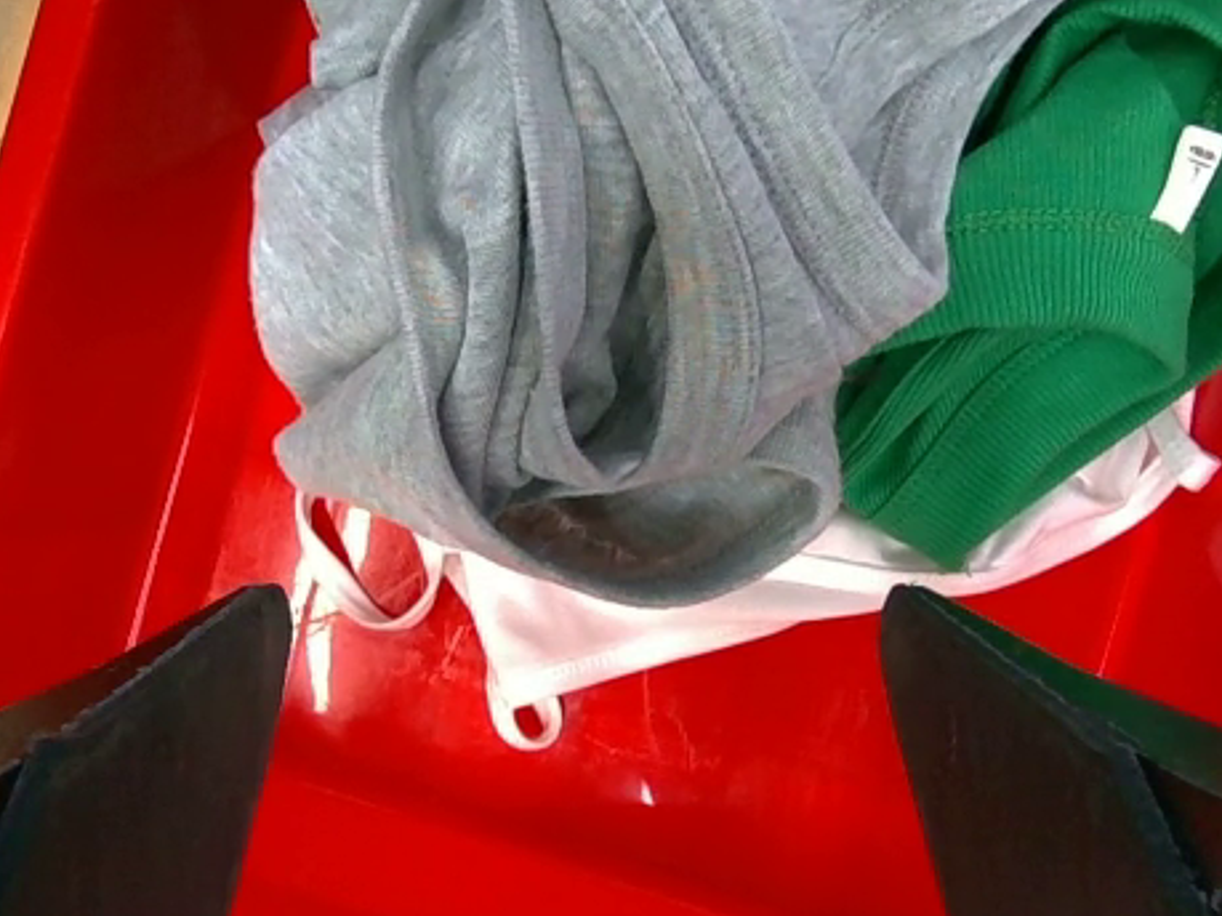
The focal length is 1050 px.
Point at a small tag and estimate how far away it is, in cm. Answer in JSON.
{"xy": [1202, 147], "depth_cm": 19.3}
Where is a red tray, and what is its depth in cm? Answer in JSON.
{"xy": [669, 906], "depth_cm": 26.2}
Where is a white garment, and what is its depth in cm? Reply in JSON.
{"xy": [557, 640], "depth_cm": 26.4}
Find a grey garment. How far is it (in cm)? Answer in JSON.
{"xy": [611, 171], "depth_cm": 15.6}
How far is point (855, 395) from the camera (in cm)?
23.0
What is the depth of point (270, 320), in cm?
20.0
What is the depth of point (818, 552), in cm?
25.2
